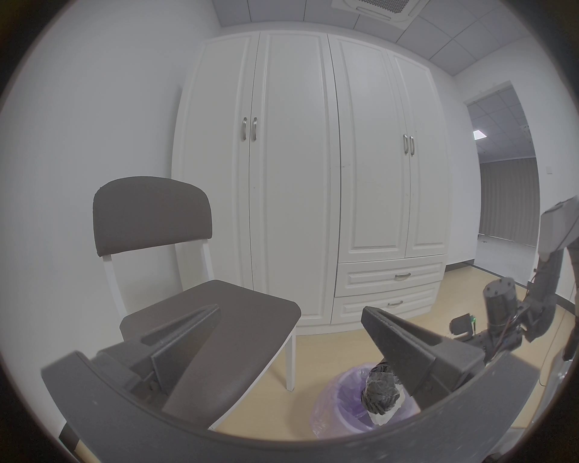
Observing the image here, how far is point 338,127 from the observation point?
0.611 meters

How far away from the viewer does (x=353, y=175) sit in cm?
64.9

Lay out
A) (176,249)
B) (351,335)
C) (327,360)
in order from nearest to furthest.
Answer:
(327,360)
(176,249)
(351,335)

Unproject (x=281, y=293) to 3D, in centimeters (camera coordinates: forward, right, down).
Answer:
(72.9, -3.7, 29.8)

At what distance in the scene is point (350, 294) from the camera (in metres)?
0.740

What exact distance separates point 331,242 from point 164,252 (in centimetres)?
96.7

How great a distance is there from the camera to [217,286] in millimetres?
495

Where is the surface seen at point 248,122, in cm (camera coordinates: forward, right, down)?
(59.5, -18.1, -48.7)

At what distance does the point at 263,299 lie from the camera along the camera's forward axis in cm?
43.1

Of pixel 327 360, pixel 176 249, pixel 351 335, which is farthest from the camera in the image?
pixel 351 335

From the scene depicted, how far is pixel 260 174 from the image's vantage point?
637mm

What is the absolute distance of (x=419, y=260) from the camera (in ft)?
2.372

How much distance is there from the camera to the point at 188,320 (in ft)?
0.217

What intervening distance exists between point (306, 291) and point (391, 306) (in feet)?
1.788

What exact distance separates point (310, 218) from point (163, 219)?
54.7cm

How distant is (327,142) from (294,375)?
3.118 feet

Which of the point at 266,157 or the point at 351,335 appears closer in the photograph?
the point at 266,157

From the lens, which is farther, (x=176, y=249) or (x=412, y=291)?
(x=412, y=291)

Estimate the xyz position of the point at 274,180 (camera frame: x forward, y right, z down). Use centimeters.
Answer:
(64.3, -6.0, -22.2)

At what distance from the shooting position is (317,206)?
2.188 ft

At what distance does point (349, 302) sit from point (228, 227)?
714 mm

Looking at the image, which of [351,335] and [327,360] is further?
[351,335]

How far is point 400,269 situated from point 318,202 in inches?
23.15
